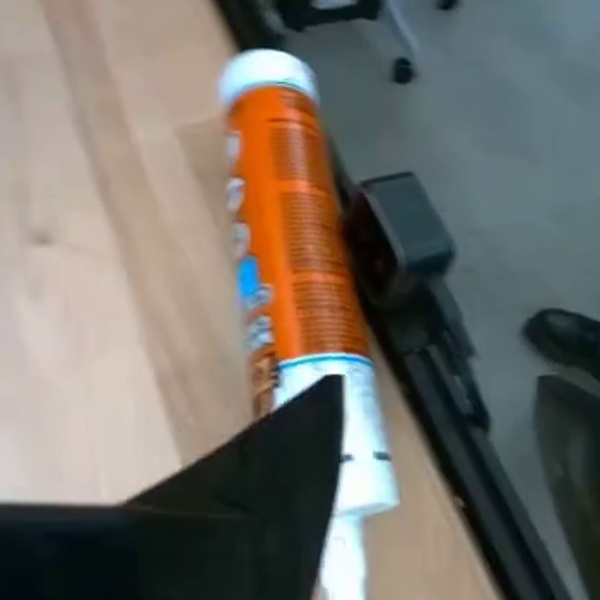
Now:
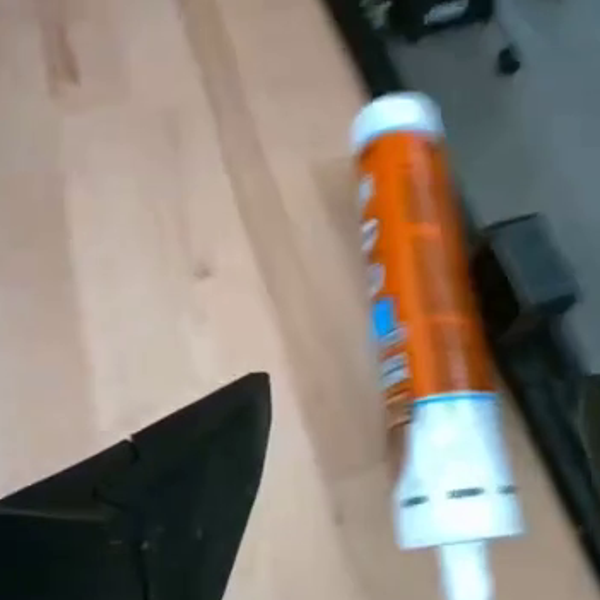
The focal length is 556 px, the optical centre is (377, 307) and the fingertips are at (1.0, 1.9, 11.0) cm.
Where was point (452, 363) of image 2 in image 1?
[322, 323]
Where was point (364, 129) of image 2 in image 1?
[233, 83]
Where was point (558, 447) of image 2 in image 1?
[438, 415]
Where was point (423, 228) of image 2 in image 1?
[293, 185]
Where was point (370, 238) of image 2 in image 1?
[235, 197]
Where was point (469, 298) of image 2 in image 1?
[344, 259]
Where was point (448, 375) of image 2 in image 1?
[317, 336]
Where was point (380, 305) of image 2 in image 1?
[244, 266]
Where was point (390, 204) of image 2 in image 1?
[258, 160]
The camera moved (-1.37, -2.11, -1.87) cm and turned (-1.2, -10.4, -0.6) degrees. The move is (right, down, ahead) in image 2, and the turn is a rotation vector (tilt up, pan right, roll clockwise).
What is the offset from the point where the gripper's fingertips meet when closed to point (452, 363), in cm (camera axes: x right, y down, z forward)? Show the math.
Same point in image 1: (322, 323)
Lens distortion: small
With the camera's turn undone = (322, 323) rotated by (1.2, 10.4, 0.6) degrees = (423, 311)
Shift in y = 311 - 363 = -52 px
Pixels from centre = 311 - 307 = 4 px
Depth = (focal length · move down - pixels from centre · move ahead) / shift = (556 · (-2.11) - 4 · (-1.87)) / (-52) = (-1173.16 - (-7.48)) / (-52) = -1165.68 / (-52) = 22.4 cm
Right of the camera = (x - centre x) · depth / focal length = (452 - 377) · 22.4 / 556 = 3.0 cm
Down from the camera = (y - centre y) · depth / focal length = (363 - 307) · 22.4 / 556 = 2.3 cm
Offset = (right, down, depth) - fingertips = (3.0, 2.3, 22.4) - (1.0, 1.9, 11.0) = (2.0, 0.4, 11.4) cm
Between the fingers? no
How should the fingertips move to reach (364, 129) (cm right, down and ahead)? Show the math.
Same point in image 1: (233, 83)
Lens distortion: small
With the camera's turn undone = (233, 83) rotated by (1.2, 10.4, 0.6) degrees = (339, 75)
Shift in y = 75 - 129 = -54 px
Pixels from centre = 75 - 307 = -232 px
Depth = (focal length · move down - pixels from centre · move ahead) / shift = (556 · (-2.11) - (-232) · (-1.87)) / (-54) = (-1173.16 - 433.84) / (-54) = -1607 / (-54) = 29.8 cm
Right of the camera = (x - centre x) · depth / focal length = (364 - 377) · 29.8 / 556 = -0.7 cm
Down from the camera = (y - centre y) · depth / focal length = (129 - 307) · 29.8 / 556 = -9.5 cm
Offset = (right, down, depth) - fingertips = (-0.7, -9.5, 29.8) - (1.0, 1.9, 11.0) = (-1.7, -11.4, 18.8) cm
Between the fingers? no
